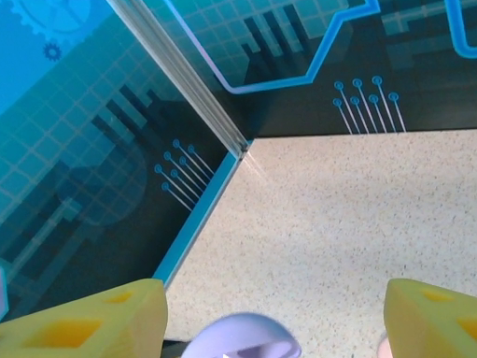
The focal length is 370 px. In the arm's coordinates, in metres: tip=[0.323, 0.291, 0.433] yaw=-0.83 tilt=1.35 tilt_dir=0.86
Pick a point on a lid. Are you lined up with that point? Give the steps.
Lid: at (242, 345)
Going straight down, the gripper lands: below the picture
Gap right in the picture: about -0.030 m
Gap up in the picture: about 0.006 m
Picture right, in the arm's axes = (cos(yaw), sin(yaw)) = (cos(-0.83), sin(-0.83)) = (0.675, -0.738)
Picture up, in the arm's axes = (-sin(yaw), cos(yaw)) = (0.738, 0.675)
Move = gap right * picture right + gap up * picture up = -0.030 * (0.675, -0.738) + 0.006 * (0.738, 0.675) = (-0.016, 0.026) m
Target = tip + move = (0.323, 0.291) + (-0.016, 0.026) = (0.307, 0.317) m
Distance to move = sqrt((-0.016)^2 + 0.026^2) = 0.031 m
Lined up (within 0.02 m)? 0.031 >= 0.02, so no
